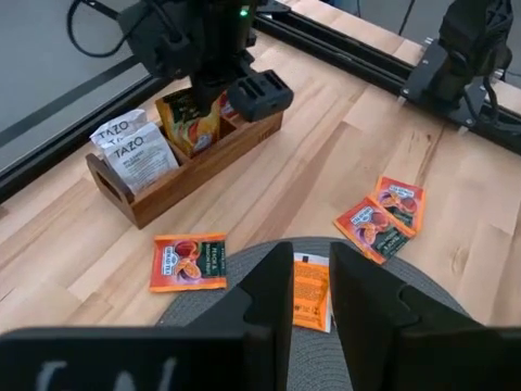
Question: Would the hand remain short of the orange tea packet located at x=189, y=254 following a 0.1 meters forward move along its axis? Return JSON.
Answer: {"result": true}

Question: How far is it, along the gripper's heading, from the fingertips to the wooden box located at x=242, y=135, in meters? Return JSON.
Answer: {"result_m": 0.342}

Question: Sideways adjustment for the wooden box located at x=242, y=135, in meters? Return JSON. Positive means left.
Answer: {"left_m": 0.059}

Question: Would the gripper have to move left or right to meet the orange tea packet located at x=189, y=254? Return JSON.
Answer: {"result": "left"}

